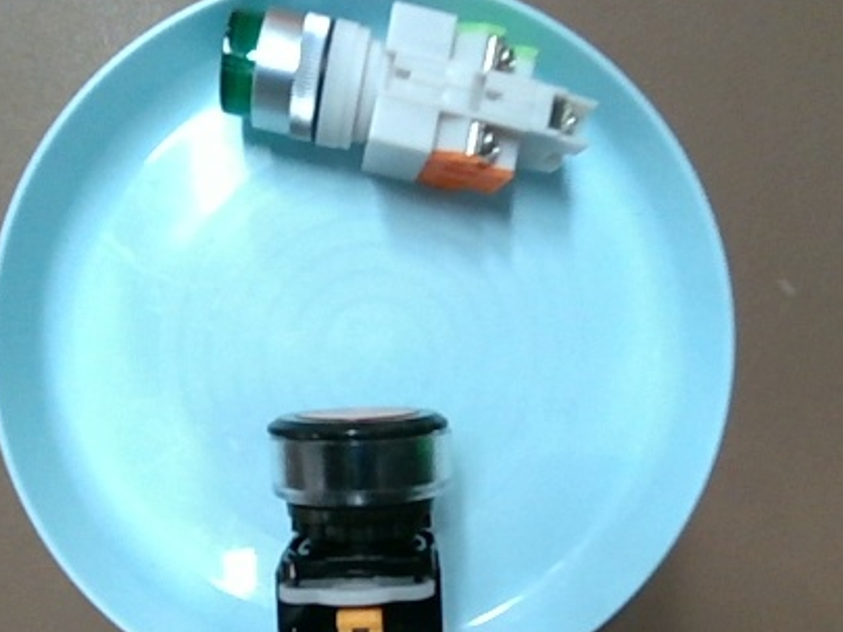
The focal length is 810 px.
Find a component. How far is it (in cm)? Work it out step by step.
Location: (445, 107)
Edge pixels: (223, 51), (578, 129)
Size in the image = √((578 - 223)² + (129 - 51)²) = 363 px
Physical size ≈ 8.0 cm
Depth = focal length × physical size / size in the image = 810 × 8.0 / 363 = 17.9 cm
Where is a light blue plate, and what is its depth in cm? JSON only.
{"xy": [205, 278], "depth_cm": 20.5}
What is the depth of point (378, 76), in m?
0.177
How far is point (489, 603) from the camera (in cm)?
22.5
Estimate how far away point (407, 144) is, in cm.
17.6
